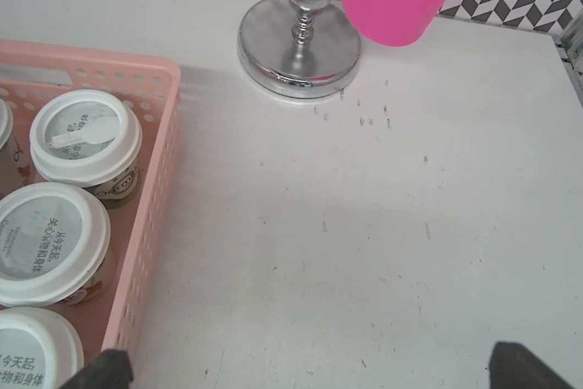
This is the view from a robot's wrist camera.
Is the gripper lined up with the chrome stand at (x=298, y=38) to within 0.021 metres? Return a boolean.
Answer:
True
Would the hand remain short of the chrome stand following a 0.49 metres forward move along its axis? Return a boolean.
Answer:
False
